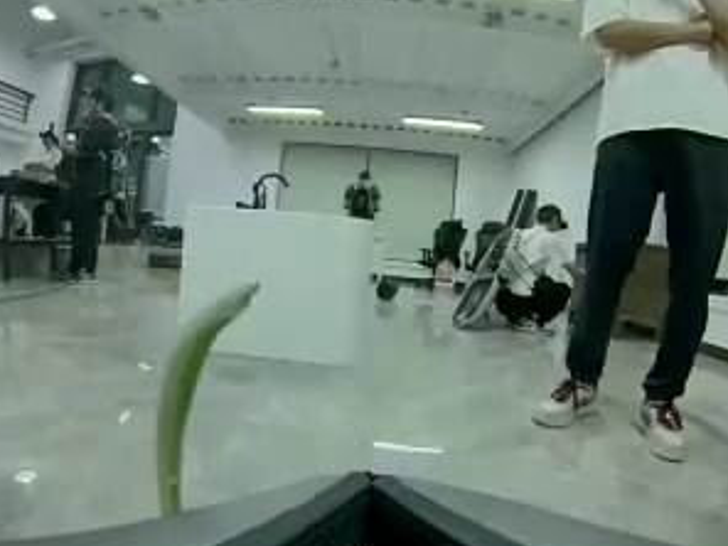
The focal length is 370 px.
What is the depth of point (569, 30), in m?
2.83
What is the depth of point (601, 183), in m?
0.93
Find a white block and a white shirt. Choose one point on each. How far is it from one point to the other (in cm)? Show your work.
White block: pixel (311, 261), depth ≈ 132.5 cm
White shirt: pixel (677, 87), depth ≈ 72.7 cm
Offset across the image ≈ 109.6 cm
Depth offset = 132.5 - 72.7 = 59.8 cm
Total distance = sqrt(offset across the image^2 + depth offset^2) = sqrt(109.6^2 + 59.8^2) = 124.9 cm
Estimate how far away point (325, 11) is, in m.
2.91
